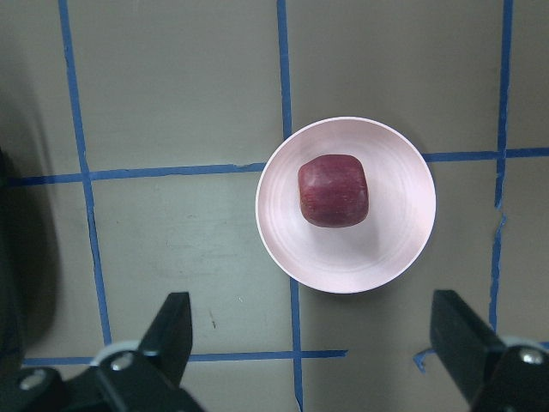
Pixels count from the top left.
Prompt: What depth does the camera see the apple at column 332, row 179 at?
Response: 382 millimeters

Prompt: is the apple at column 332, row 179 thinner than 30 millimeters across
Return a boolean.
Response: false

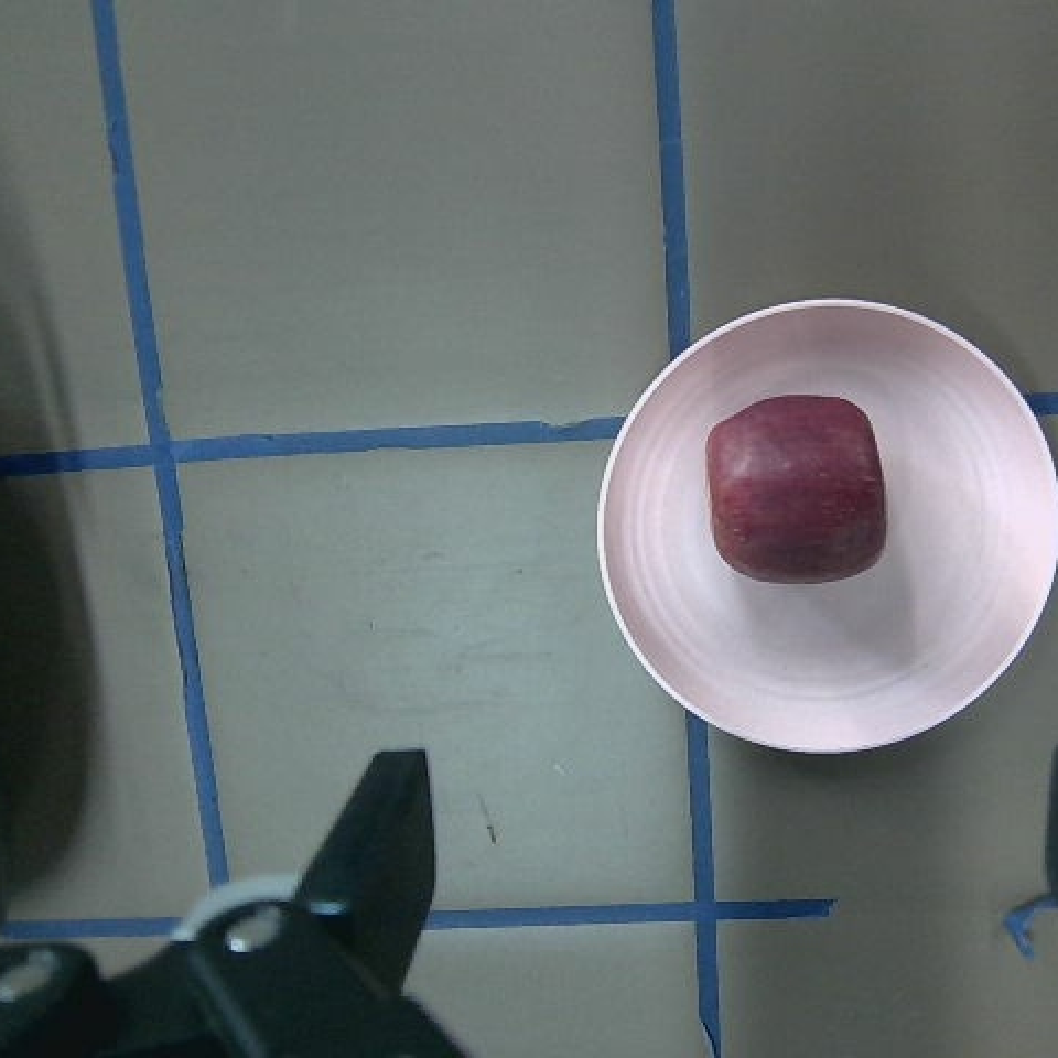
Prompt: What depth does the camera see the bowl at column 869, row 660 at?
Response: 468 millimeters

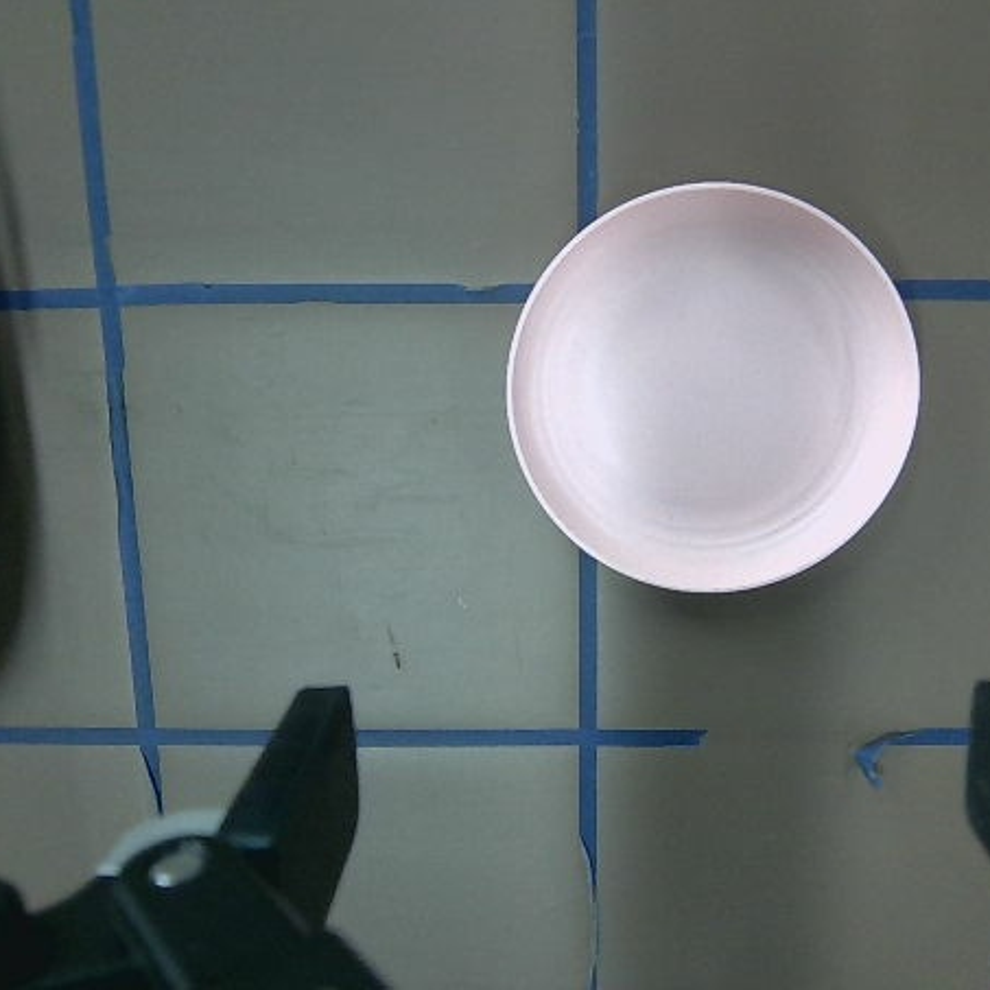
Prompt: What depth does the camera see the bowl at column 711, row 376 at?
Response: 506 millimeters

